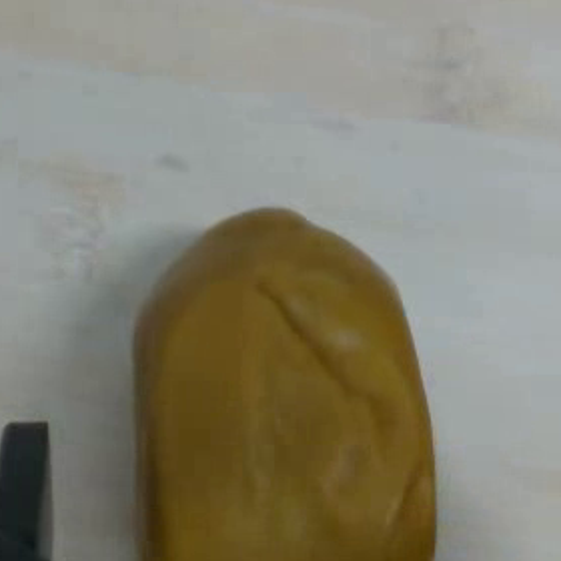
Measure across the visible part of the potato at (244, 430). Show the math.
Physical size ≈ 4.7 cm
Endpoints: (138, 435), (430, 424)
Size in the image = √((430 - 138)² + (435 - 424)²) = 292 px
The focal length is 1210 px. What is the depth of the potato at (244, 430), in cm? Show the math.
Distance from the camera = focal length · physical size / size in the image = 1210 · 4.7 / 292 = 19.5 cm
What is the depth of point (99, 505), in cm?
23.0
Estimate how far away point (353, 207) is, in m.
0.249
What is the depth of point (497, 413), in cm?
24.0
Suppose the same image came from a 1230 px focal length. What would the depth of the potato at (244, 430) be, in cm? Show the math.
Distance from the camera = focal length · physical size / size in the image = 1230 · 4.7 / 292 = 19.8 cm
